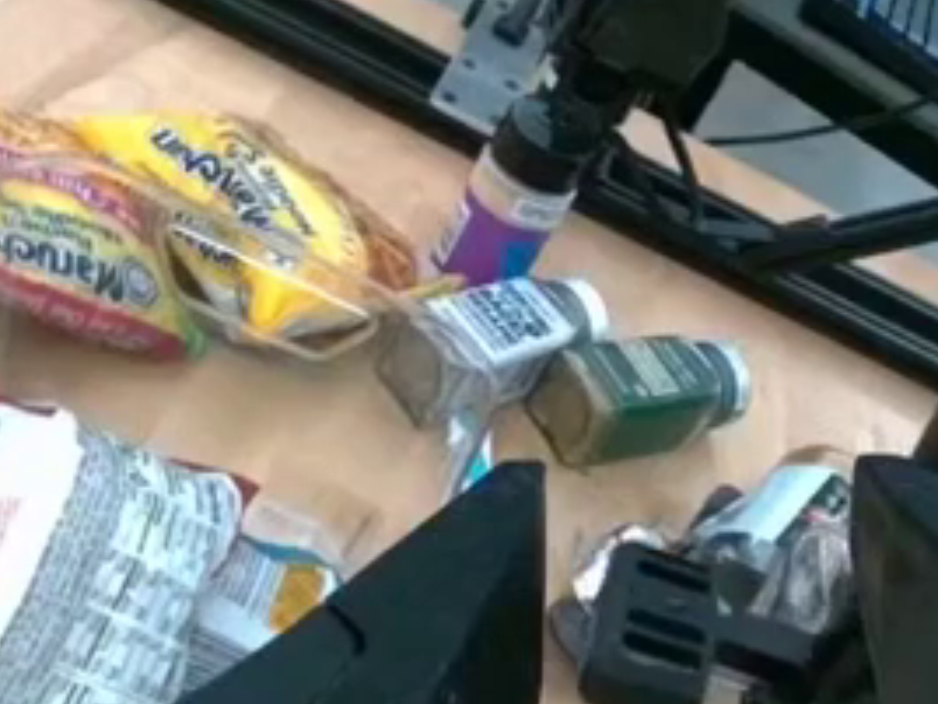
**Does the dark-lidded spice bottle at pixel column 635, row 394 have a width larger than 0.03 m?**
Yes.

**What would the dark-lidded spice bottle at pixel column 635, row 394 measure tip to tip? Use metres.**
0.110 m.

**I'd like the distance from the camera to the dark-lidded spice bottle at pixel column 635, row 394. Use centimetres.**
50.7 cm.

